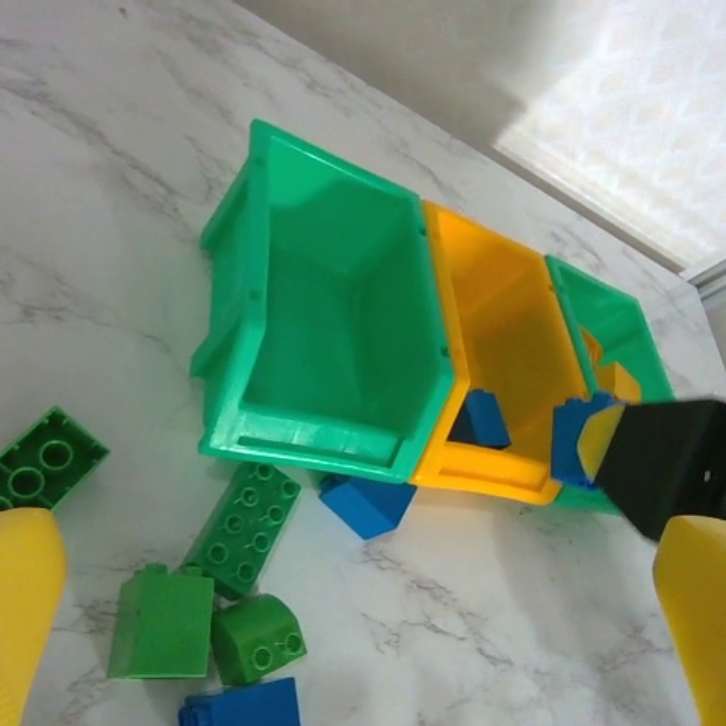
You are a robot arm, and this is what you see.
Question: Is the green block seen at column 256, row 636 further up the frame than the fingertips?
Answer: no

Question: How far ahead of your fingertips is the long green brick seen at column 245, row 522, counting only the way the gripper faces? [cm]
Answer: 14.2 centimeters

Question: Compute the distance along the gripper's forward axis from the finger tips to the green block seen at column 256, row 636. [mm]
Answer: 96 millimeters

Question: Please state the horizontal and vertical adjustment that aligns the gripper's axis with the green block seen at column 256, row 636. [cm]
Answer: left 4.5 centimeters; down 15.9 centimeters

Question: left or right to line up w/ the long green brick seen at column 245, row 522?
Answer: left

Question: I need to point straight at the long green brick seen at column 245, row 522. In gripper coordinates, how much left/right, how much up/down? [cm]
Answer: left 5.6 centimeters; down 13.7 centimeters

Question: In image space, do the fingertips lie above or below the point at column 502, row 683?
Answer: above

